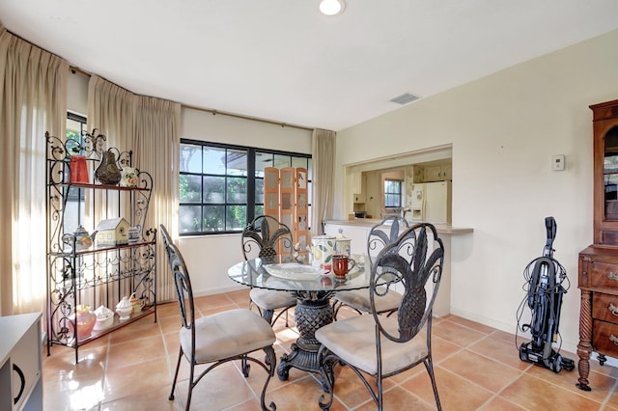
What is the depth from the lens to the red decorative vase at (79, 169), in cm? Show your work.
Opposite edges: (78, 155), (79, 183)
Actual size parallel to the image plane ≈ 23.7 cm
Apparent size = √((79 - 78)² + (183 - 155)²) = 28 px
Focal length ≈ 290 px
Depth = focal length × actual size / apparent size = 290 × 23.7 / 28 = 245.5 cm
